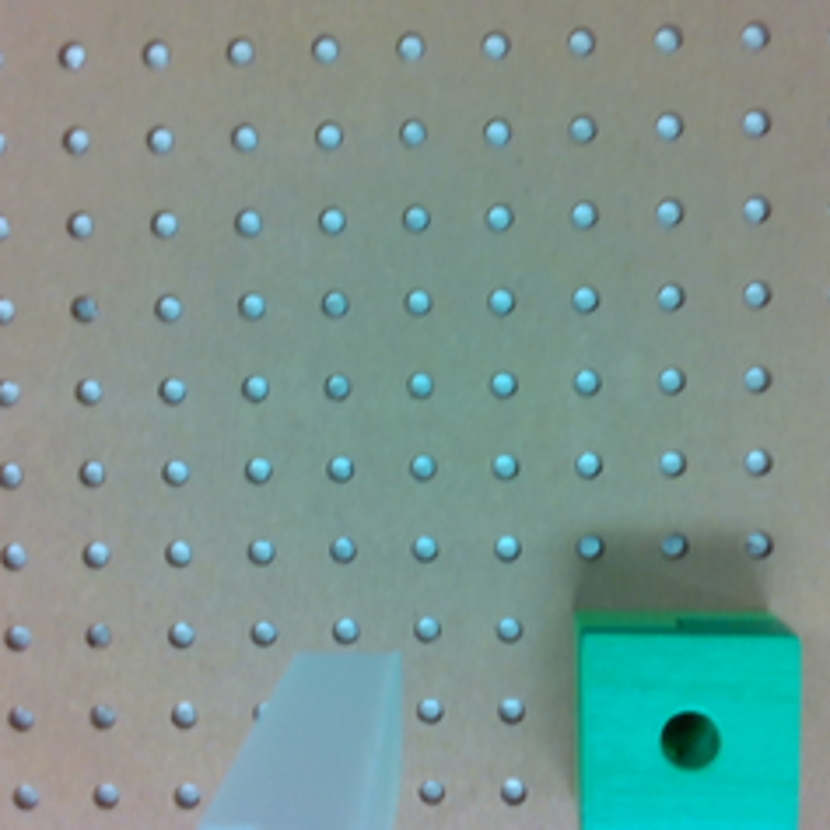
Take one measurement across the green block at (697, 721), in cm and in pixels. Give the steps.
Physical size ~ 6.0 cm
Opposite edges: (579, 721), (800, 721)
Apparent size = 800 - 579 = 221 px
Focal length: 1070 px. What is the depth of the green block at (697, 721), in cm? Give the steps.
Distance from the camera = focal length * physical size / apparent size = 1070 * 6.0 / 221 = 29.0 cm
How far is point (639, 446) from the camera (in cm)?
32.4
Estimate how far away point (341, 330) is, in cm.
32.4
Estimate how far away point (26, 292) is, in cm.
32.7
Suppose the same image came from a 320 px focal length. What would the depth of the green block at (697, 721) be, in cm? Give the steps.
Distance from the camera = focal length * physical size / apparent size = 320 * 6.0 / 221 = 8.7 cm
